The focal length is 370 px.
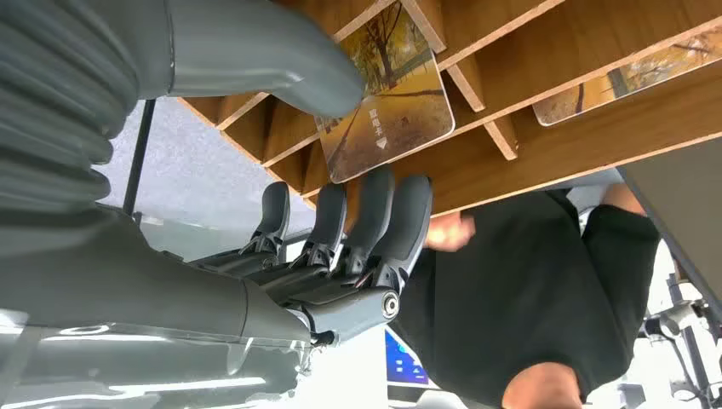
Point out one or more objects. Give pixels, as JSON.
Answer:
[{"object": "card", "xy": [387, 107]}]

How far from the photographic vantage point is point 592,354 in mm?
506

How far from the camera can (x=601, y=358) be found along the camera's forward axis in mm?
506

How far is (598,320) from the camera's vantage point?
0.51 metres
